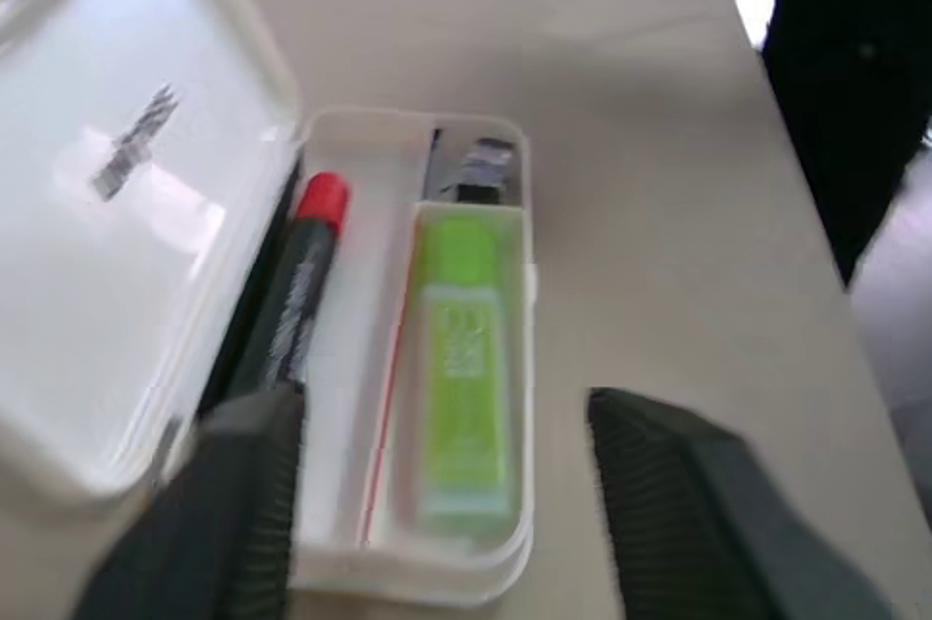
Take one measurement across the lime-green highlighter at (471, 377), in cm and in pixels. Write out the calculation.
True size ≈ 2.3 cm
Edges: (420, 377), (507, 377)
Size in the image = 507 − 420 = 87 px
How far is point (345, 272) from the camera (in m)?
0.238
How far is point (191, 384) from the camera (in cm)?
18.7
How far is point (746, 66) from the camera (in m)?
0.400
